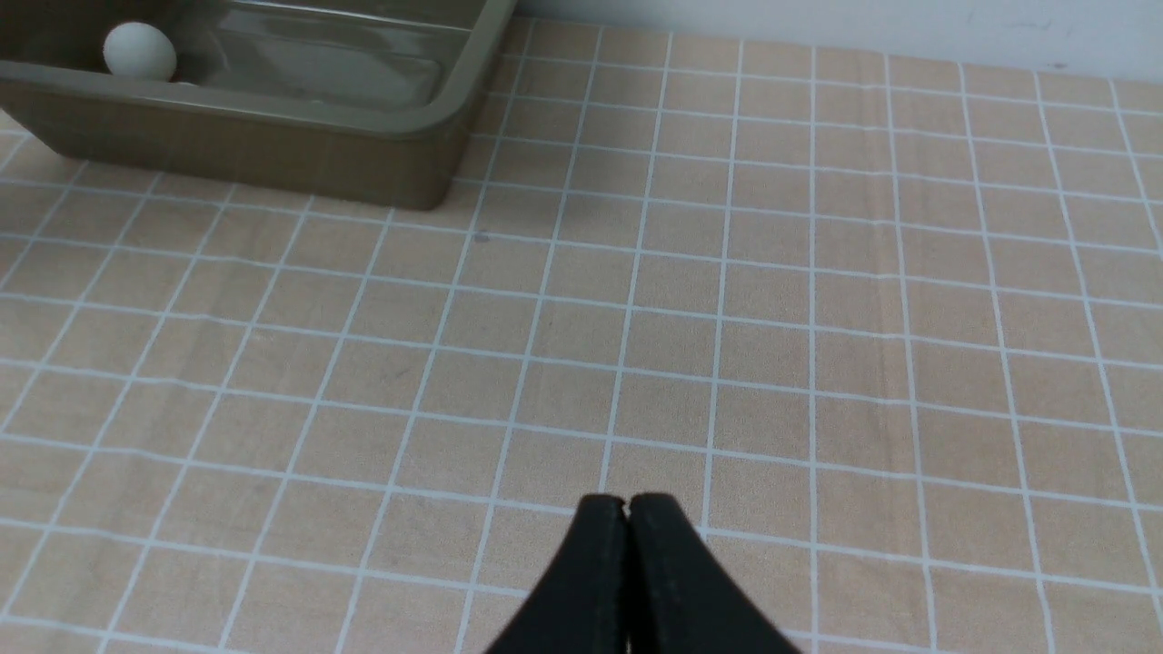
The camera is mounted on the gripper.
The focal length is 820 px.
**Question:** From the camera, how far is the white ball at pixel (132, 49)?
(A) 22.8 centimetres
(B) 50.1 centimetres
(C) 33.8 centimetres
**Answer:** (B) 50.1 centimetres

